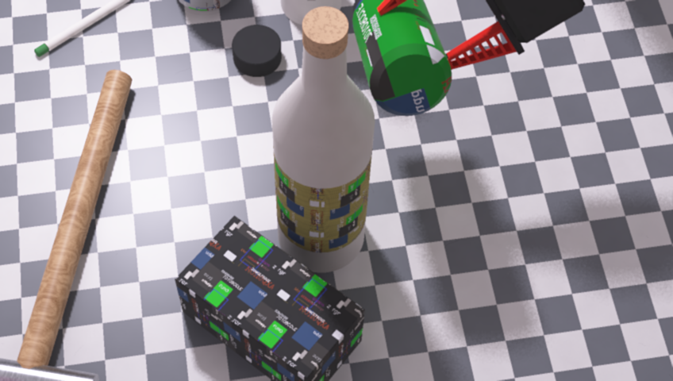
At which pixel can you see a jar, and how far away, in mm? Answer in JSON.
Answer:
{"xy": [401, 56], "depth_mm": 860}

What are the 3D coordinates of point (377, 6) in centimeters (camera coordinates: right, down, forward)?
(3.2, -14.6, 92.0)

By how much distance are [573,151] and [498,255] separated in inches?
5.16

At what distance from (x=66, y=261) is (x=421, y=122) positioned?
0.344m

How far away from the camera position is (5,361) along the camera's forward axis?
930mm

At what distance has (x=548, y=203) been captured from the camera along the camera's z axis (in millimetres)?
1037

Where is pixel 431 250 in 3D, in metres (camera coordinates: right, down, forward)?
(0.083, 0.052, 1.012)

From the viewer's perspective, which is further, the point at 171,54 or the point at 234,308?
the point at 171,54

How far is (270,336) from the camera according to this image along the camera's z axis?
0.898m

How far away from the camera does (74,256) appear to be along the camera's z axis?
38.58 inches

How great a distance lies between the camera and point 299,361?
2.914ft

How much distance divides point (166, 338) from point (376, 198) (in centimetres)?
22.3

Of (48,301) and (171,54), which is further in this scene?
(171,54)

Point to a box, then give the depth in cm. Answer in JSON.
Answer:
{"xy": [269, 306], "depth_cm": 90.9}

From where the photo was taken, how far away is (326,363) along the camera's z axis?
0.908 metres

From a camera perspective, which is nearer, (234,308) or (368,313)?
(234,308)

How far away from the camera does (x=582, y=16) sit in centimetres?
113.8

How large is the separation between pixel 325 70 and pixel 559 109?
14.92 inches

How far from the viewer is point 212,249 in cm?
93.2
